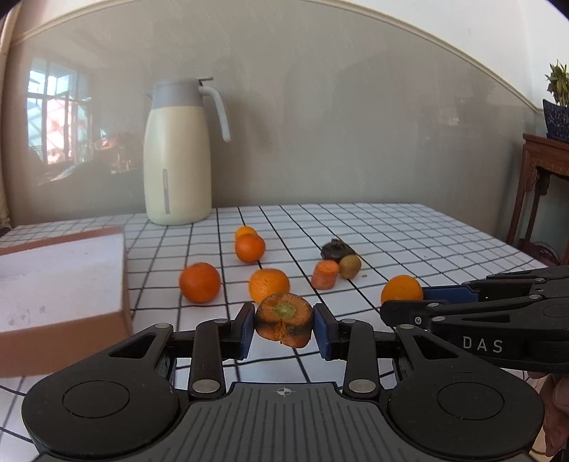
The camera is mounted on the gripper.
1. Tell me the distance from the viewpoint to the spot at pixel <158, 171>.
16.4 in.
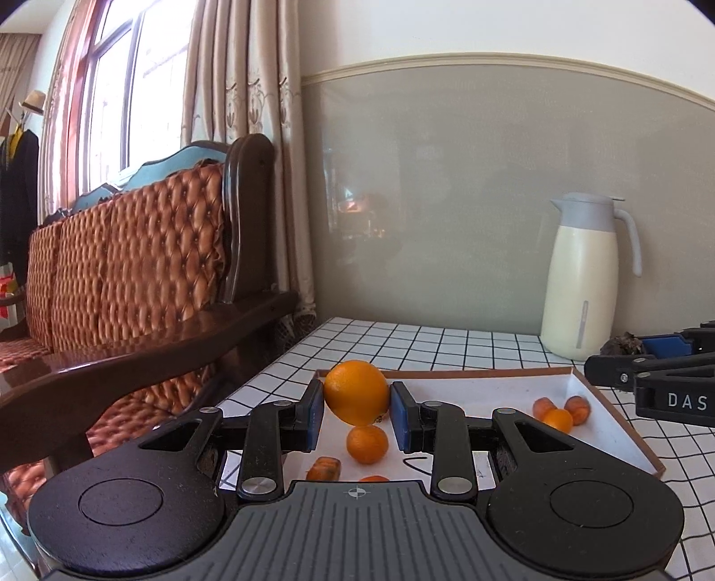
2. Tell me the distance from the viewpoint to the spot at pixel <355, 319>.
29.9 in.
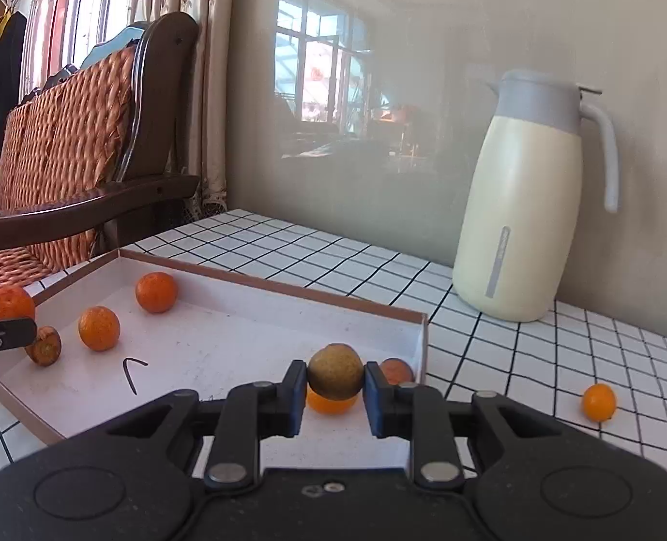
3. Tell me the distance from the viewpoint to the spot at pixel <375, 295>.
16.2 in.
